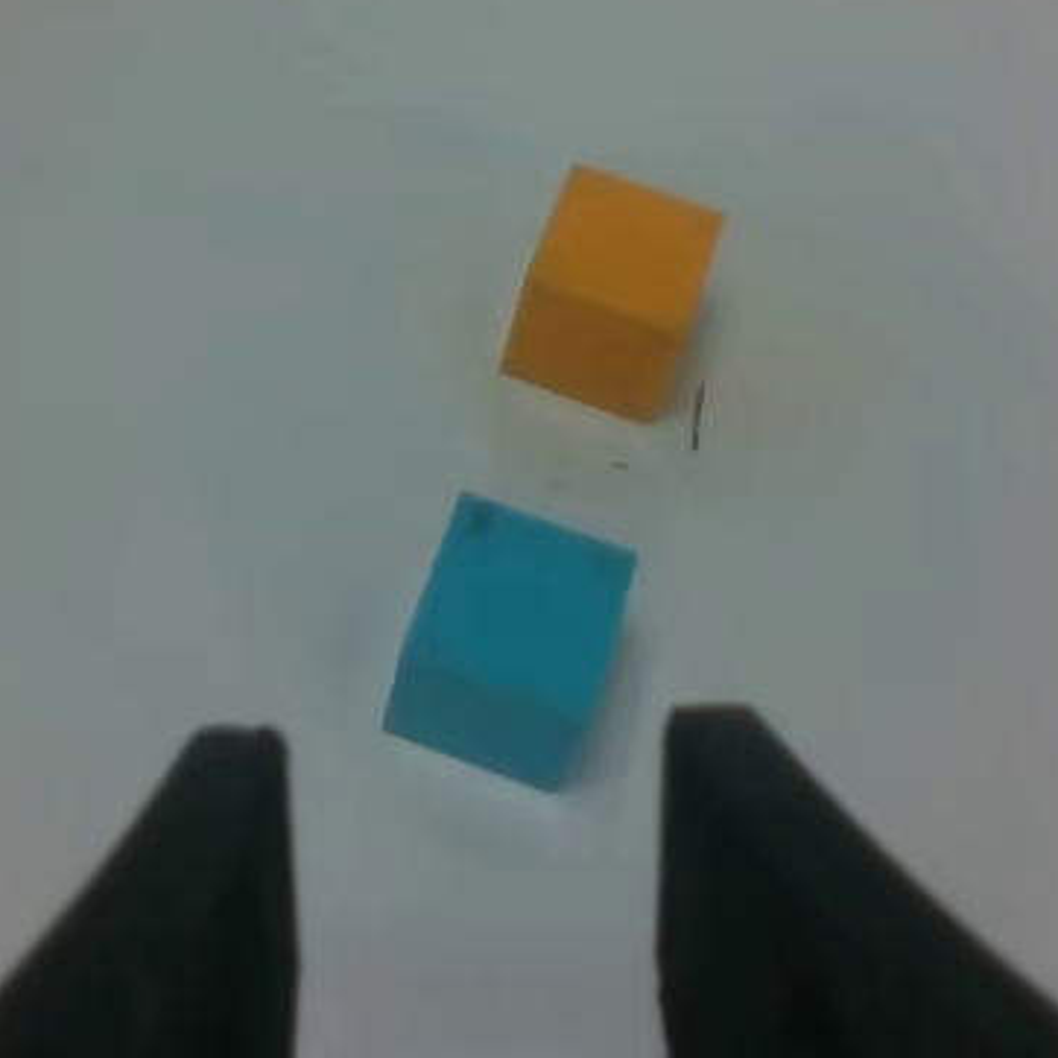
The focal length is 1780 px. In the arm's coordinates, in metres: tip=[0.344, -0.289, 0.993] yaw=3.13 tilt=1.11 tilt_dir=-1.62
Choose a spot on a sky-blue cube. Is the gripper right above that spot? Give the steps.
Sky-blue cube: at (515, 638)
Spot straight below the gripper: below the picture
Offset right in the picture ≈ 0.044 m
Offset up in the picture ≈ 0.136 m
Picture right, in the arm's axes = (cos(yaw), sin(yaw)) = (cos(3.13), sin(3.13)) = (-1.000, 0.012)
Picture up, in the arm's axes = (-sin(yaw), cos(yaw)) = (-0.012, -1.000)
Move = offset right × picture right + offset up × picture up = 0.044 × (-1.000, 0.012) + 0.136 × (-0.012, -1.000) = (-0.046, -0.135) m
Goal = tip + move = (0.344, -0.289) + (-0.046, -0.135) = (0.298, -0.424) m
Length of the move = √((-0.046)² + (-0.135)²) = 0.143 m
Lined up (within 0.02 m)? 0.143 ≥ 0.02, so no
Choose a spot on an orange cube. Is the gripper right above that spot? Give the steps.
Orange cube: at (612, 293)
Spot straight below the gripper: below the picture
Offset right in the picture ≈ 0.072 m
Offset up in the picture ≈ 0.227 m
Picture right, in the arm's axes = (cos(yaw), sin(yaw)) = (cos(3.13), sin(3.13)) = (-1.000, 0.012)
Picture up, in the arm's axes = (-sin(yaw), cos(yaw)) = (-0.012, -1.000)
Move = offset right × picture right + offset up × picture up = 0.072 × (-1.000, 0.012) + 0.227 × (-0.012, -1.000) = (-0.075, -0.226) m
Goal = tip + move = (0.344, -0.289) + (-0.075, -0.226) = (0.269, -0.515) m
Length of the move = √((-0.075)² + (-0.226)²) = 0.238 m
Lined up (within 0.02 m)? 0.238 ≥ 0.02, so no
